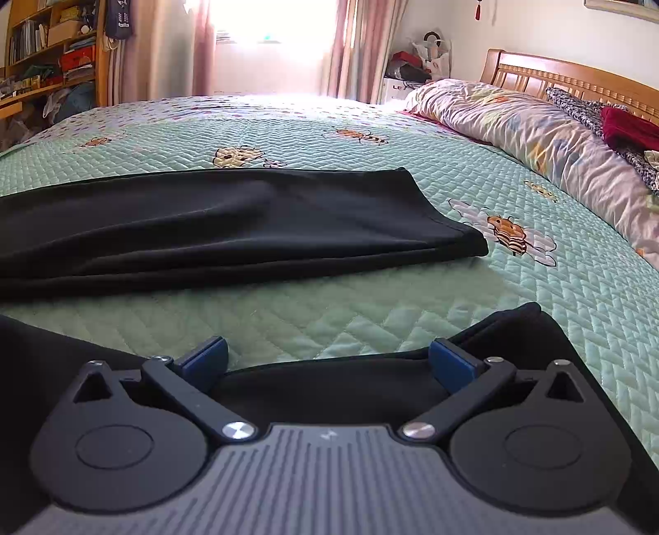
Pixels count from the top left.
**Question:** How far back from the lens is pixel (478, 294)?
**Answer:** 0.195 m.

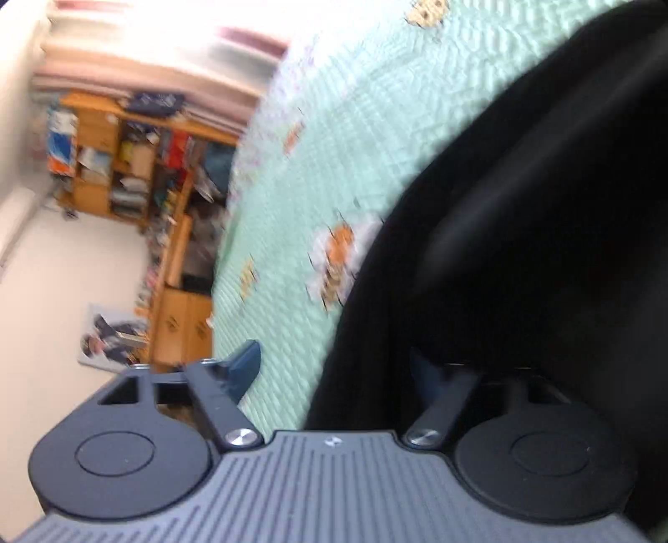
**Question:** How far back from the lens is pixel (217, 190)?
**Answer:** 2.180 m.

